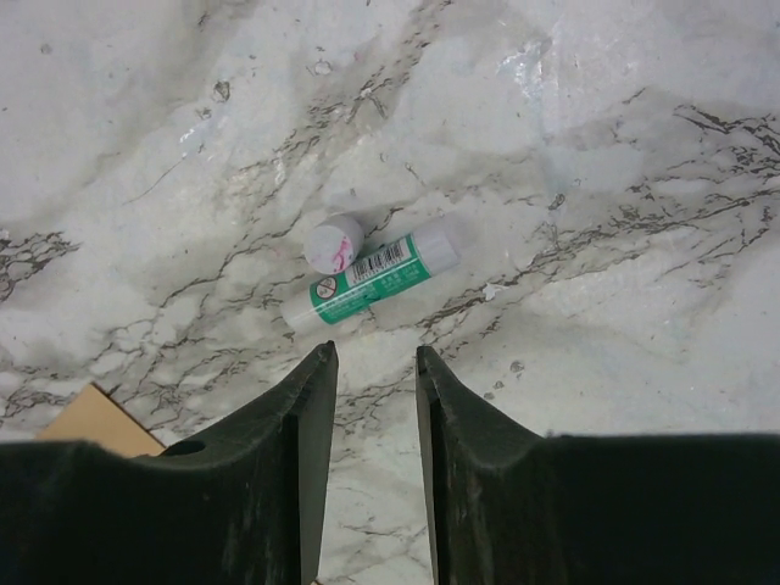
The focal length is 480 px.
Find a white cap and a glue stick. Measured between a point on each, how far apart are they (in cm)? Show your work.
White cap: at (334, 243), depth ≈ 18.1 cm
Glue stick: at (427, 252), depth ≈ 18.0 cm
Gap across the image ≈ 3.5 cm
Depth gap = 18.1 − 18.0 = 0.1 cm
Distance = √(gap across the image² + depth gap²) = √(3.5² + 0.1²) = 3.5 cm
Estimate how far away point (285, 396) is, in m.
0.102
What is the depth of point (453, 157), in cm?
18.4
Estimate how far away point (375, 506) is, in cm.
25.0
